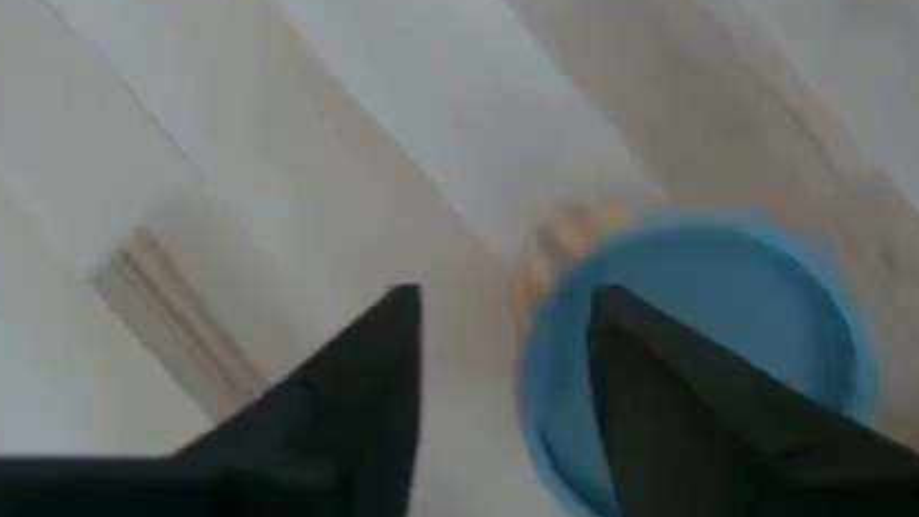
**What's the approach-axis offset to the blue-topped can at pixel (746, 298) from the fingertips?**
about 6.4cm

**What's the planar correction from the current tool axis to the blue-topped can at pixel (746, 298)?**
right: 6.7cm; down: 3.2cm

